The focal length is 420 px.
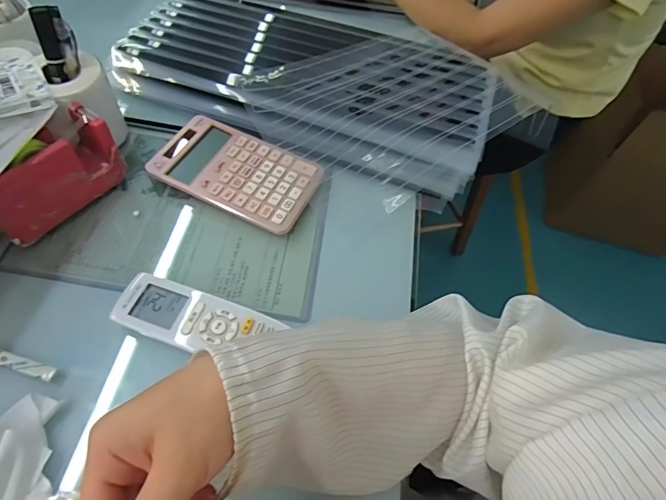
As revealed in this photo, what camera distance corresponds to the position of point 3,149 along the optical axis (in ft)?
1.11

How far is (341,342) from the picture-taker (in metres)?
0.25

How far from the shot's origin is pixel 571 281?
1445 millimetres

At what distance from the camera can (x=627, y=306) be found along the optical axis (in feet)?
4.62

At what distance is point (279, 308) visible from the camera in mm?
393

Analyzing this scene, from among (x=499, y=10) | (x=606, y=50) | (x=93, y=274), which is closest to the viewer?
(x=93, y=274)

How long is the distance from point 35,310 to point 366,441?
31.1 centimetres

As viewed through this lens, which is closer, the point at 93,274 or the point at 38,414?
the point at 38,414

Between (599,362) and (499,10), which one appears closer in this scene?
(599,362)

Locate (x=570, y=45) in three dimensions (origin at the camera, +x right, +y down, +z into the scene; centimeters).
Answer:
(40.3, -35.0, 75.1)

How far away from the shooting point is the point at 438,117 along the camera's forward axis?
489 mm

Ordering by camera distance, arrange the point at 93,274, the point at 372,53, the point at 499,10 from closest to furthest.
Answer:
the point at 93,274 → the point at 372,53 → the point at 499,10

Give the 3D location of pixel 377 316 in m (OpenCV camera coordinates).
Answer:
(0.041, 0.063, 0.398)

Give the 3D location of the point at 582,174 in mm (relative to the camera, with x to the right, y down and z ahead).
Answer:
(793, -242, 1410)

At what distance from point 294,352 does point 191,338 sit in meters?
0.14

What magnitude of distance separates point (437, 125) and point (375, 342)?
1.020 feet

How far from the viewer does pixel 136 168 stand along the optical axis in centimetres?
46.8

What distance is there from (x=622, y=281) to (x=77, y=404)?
157.6 cm

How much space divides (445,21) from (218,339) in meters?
0.60

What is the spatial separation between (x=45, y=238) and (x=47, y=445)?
0.668ft

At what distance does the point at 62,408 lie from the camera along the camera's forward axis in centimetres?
31.3

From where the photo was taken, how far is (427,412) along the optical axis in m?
0.29
